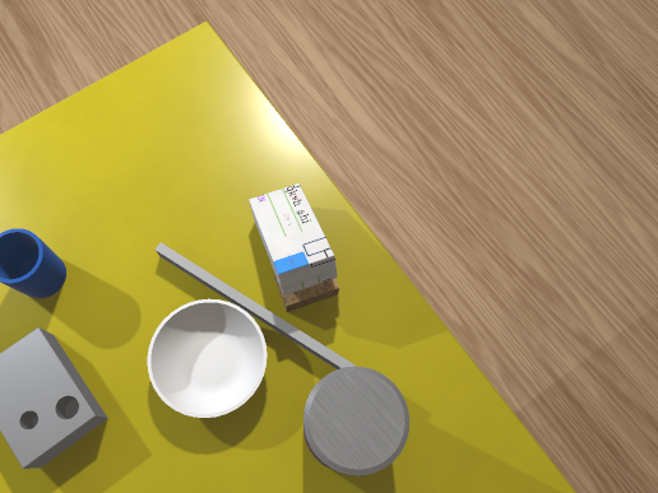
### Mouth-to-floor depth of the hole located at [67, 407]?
2.1 cm

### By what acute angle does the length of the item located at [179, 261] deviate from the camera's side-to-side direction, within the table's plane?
32°

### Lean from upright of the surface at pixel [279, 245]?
69°

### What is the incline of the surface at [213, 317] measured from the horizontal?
46°

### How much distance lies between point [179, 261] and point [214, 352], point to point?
8.9 cm

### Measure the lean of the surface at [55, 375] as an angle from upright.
90°

